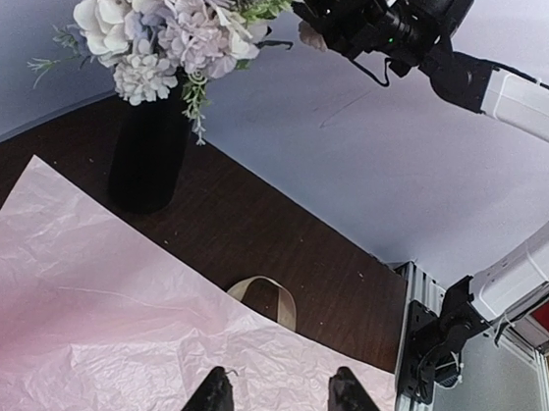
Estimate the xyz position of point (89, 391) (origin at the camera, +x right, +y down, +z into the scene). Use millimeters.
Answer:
(-177, 177, 248)

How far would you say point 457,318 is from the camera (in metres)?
0.405

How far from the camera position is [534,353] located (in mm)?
642

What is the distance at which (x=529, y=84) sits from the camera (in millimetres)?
258

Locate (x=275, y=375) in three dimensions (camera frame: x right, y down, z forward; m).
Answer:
(0.001, 0.200, 0.356)

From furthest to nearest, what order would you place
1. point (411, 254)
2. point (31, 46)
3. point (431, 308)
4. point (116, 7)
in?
1. point (411, 254)
2. point (431, 308)
3. point (31, 46)
4. point (116, 7)

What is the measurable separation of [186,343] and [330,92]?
0.462 meters

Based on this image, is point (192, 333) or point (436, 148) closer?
point (192, 333)

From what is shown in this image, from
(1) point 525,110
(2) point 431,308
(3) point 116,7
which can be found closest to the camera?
(3) point 116,7

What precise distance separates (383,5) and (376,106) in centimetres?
29.8

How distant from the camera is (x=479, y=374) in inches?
19.77

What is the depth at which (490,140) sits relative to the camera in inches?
18.93

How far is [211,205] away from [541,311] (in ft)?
2.721

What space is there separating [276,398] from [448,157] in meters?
0.474

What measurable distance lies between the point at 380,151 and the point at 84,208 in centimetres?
50.5

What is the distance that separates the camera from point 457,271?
2.046 feet

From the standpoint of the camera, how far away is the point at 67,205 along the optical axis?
181mm

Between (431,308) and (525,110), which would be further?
(431,308)

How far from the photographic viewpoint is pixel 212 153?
60.9 cm

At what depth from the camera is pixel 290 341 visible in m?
0.395

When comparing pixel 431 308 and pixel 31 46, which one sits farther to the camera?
pixel 431 308

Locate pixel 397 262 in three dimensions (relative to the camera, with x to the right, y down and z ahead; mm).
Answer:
(264, 122, 670)

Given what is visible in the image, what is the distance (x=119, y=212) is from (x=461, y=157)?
56.0 centimetres
